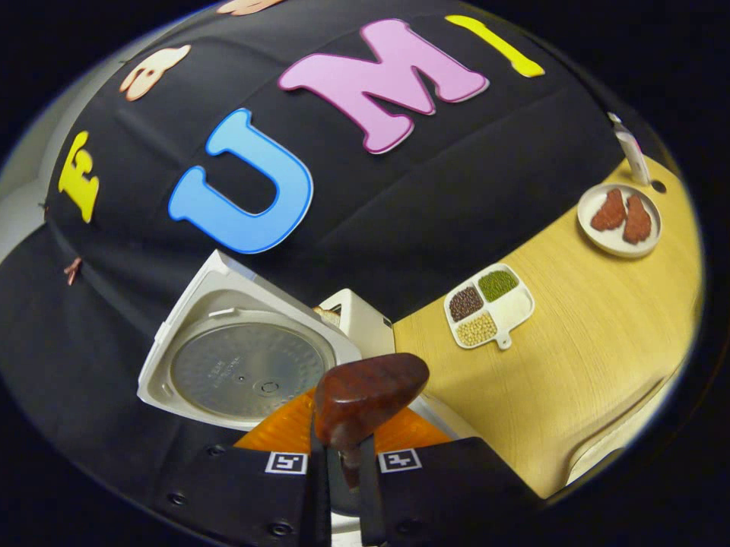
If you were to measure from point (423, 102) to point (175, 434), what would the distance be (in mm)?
1399

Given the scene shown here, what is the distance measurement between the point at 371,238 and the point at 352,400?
470mm

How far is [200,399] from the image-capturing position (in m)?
0.214

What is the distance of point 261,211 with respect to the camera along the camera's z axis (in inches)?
17.79

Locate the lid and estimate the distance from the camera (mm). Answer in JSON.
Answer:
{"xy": [245, 361], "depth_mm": 223}

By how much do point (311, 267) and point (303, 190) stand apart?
0.194 metres

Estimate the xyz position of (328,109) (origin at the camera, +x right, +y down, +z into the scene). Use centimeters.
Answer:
(-5.7, -35.5, 36.1)

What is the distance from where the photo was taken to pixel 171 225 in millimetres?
415

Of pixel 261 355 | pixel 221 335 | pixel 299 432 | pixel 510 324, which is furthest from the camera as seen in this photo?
pixel 510 324

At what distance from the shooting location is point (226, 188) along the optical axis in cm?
41.1

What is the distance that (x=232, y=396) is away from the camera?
234 millimetres

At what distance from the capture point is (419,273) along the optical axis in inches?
22.46

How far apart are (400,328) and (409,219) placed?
0.927 ft

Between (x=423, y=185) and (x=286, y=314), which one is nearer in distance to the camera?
(x=286, y=314)

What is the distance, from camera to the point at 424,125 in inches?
15.10

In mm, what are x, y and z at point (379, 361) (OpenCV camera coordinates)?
(5, 34, 78)

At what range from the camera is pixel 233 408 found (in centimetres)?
24.3

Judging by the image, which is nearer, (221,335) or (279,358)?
(221,335)
